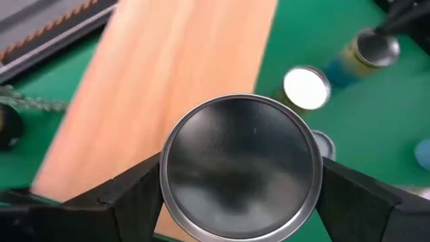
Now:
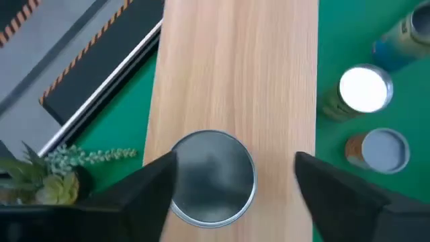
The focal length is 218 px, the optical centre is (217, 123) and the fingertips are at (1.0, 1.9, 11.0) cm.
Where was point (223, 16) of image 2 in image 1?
out of view
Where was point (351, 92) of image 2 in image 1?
[295, 89]
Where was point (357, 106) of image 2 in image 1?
[298, 103]
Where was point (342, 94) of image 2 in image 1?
[286, 89]
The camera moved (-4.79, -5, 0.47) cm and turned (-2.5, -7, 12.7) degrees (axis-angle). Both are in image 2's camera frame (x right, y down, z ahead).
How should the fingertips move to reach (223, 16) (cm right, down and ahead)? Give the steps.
Same point in image 1: out of view, so can't triangulate
Estimated depth ≈ 28.0 cm
Right of the camera = (x - centre x) · depth / focal length = (223 - 217) · 28.0 / 218 = 0.8 cm
Down from the camera = (y - centre y) · depth / focal length = (16 - 123) · 28.0 / 218 = -13.7 cm
From the fingertips = (right, down, depth) - fingertips = (0.8, -13.7, 28.0) - (1.0, 1.9, 11.0) = (-0.2, -15.6, 17.0) cm
Between the fingers? no
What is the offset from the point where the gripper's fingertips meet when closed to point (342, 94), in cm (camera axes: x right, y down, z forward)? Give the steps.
Same point in image 1: (286, 89)
Lens distortion: small
Without the rotation = (286, 89) rotated by (2.5, 7, -12.7) degrees = (306, 59)
Parallax in x = 306 - 342 = -36 px
Pixels from centre = 306 - 217 = 89 px
Depth = (focal length · move right - pixels from centre · move ahead) / parallax = (218 · (-4.79) - 89 · 0.47) / (-36) = (-1044.22 - 41.83) / (-36) = -1086.05 / (-36) = 30.2 cm
Right of the camera ≈ 17.6 cm
Down from the camera ≈ -4.0 cm
From the fingertips = (right, down, depth) - fingertips = (17.6, -4.0, 30.2) - (1.0, 1.9, 11.0) = (16.6, -5.9, 19.2) cm
Between the fingers? no
